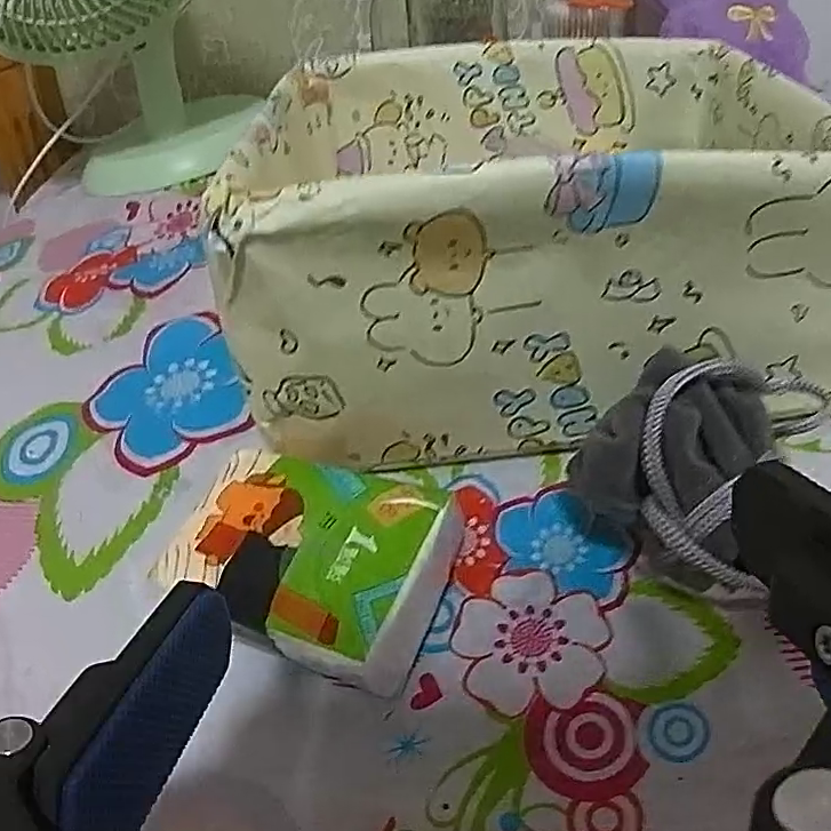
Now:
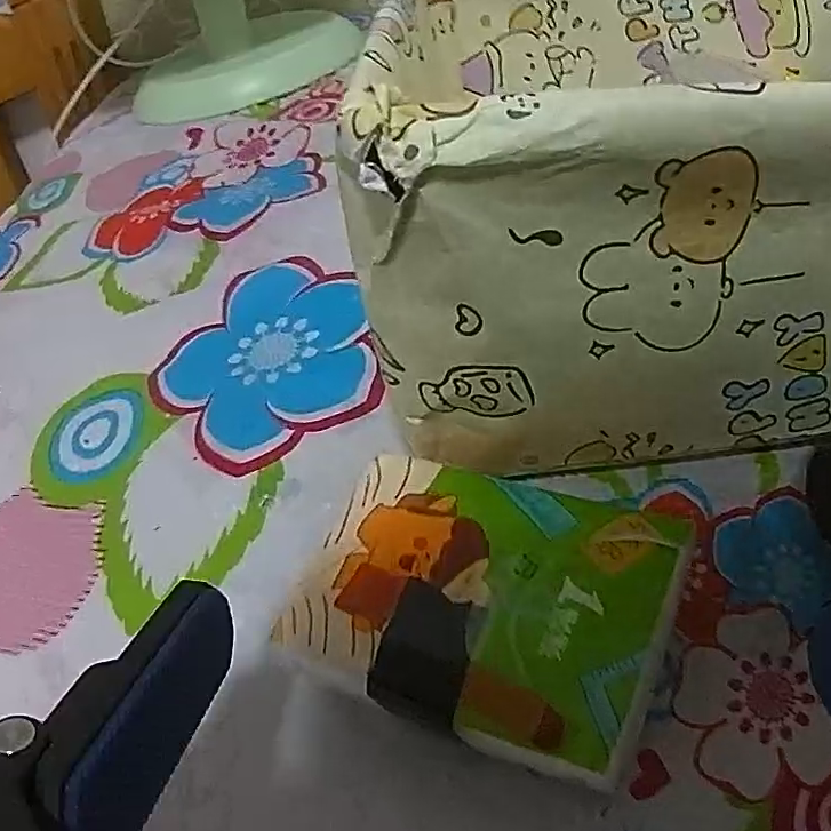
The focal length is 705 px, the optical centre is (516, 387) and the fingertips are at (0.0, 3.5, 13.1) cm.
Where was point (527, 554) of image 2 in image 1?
[329, 512]
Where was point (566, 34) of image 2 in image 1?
[421, 124]
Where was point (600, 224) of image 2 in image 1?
[371, 270]
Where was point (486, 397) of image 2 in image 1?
[309, 402]
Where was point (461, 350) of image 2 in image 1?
[286, 365]
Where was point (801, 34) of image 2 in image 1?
[627, 112]
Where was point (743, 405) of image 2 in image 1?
[515, 411]
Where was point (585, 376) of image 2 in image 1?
[379, 385]
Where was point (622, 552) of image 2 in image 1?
[396, 511]
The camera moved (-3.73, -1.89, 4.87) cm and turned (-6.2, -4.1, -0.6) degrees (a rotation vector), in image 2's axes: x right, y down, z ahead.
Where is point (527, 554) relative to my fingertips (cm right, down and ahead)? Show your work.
Same point in image 1: (329, 512)
Lens distortion: small
Corrected for the turn = (329, 512) rotated by (6.2, 4.1, 0.6) degrees = (383, 431)
Shift in x = 383 - 527 = -144 px
Pixels from centre = 383 - 516 = -133 px
Depth = (focal length * move right - pixels from centre * move ahead) / shift = (705 * (-3.73) - (-133) * 4.87) / (-144) = (-2629.65 - (-647.71)) / (-144) = -1981.94 / (-144) = 13.8 cm
Right of the camera = (x - centre x) * depth / focal length = (527 - 516) * 13.8 / 705 = 0.2 cm
Down from the camera = (y - centre y) * depth / focal length = (554 - 387) * 13.8 / 705 = 3.3 cm
Offset = (right, down, depth) - fingertips = (0.2, 3.3, 13.8) - (0.0, 3.5, 13.1) = (0.2, -0.2, 0.7) cm
Is that point where the fingertips would close? maybe
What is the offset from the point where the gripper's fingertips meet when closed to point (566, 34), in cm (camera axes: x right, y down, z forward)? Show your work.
Same point in image 1: (421, 124)
Lens distortion: too large to triangulate
Depth by eye: about 22.7 cm
Right of the camera: about 1.7 cm
Down from the camera: about -12.5 cm
Offset = (right, down, depth) - fingertips = (1.7, -12.5, 22.7) - (0.0, 3.5, 13.1) = (1.7, -16.0, 9.6) cm
Is that point where the fingertips would close? no
